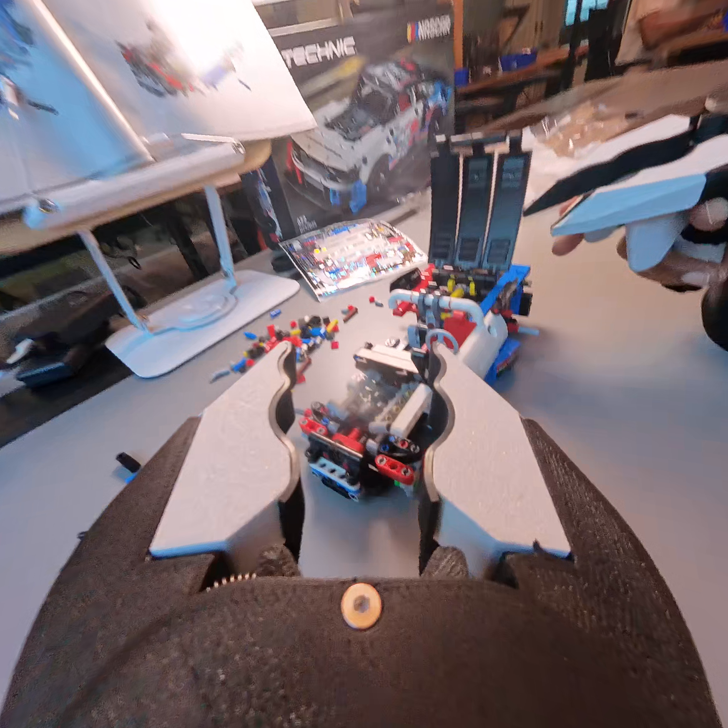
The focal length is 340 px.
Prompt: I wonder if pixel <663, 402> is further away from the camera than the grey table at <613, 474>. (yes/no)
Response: yes

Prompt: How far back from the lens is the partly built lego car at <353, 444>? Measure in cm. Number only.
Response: 20

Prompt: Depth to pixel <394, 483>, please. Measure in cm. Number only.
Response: 21

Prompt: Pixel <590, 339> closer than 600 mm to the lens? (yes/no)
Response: yes

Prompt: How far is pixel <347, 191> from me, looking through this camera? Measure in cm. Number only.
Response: 60

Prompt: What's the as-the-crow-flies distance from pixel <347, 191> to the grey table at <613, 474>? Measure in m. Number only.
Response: 0.57

